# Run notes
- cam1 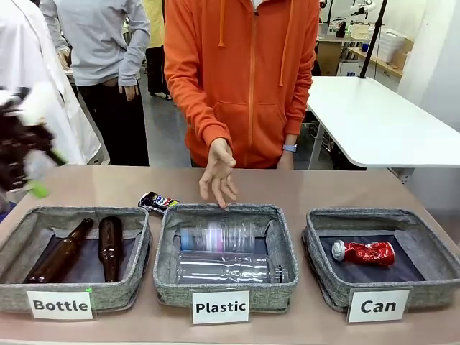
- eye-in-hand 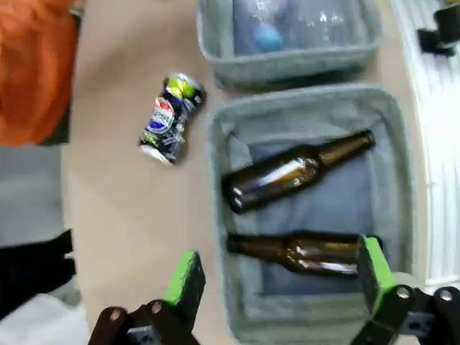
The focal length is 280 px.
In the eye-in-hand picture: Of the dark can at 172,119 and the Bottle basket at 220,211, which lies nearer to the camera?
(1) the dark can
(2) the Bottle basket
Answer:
(2) the Bottle basket
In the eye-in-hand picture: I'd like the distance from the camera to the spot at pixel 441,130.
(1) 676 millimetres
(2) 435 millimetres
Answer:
(2) 435 millimetres
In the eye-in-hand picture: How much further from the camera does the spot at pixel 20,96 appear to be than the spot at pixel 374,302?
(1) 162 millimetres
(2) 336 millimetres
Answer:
(2) 336 millimetres
